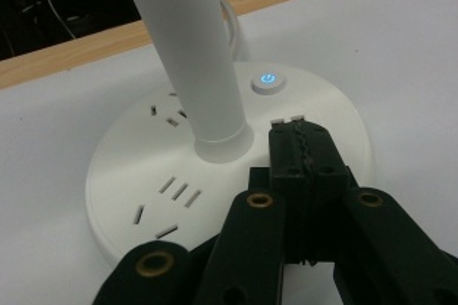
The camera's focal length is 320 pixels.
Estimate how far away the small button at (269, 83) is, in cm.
14.5
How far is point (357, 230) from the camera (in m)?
0.066
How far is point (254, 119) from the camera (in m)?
0.138
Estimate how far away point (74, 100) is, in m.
0.217
